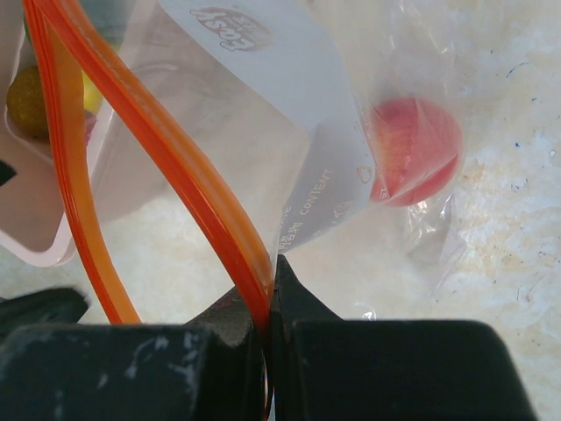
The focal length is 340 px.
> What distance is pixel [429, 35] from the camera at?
Depth: 27.3 cm.
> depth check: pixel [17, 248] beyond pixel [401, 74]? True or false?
false
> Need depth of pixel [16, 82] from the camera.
Its depth is about 32.4 cm.
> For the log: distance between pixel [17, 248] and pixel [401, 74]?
Roughly 32.5 cm.
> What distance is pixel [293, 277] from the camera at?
Its depth is about 11.5 cm.
